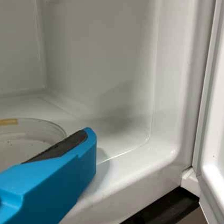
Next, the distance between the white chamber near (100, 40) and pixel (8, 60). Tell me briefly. 6.5 inches
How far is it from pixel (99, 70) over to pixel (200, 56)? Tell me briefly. Roughly 4.8 inches in a straight line.
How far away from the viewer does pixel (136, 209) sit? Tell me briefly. I'd estimate 7.1 inches.
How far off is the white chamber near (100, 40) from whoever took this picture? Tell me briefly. I'd say 9.7 inches.
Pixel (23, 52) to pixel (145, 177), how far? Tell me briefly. Approximately 10.4 inches.
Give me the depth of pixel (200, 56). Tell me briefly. Pixel (200, 56) sits about 6.3 inches away.
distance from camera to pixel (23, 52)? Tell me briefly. Around 13.7 inches.
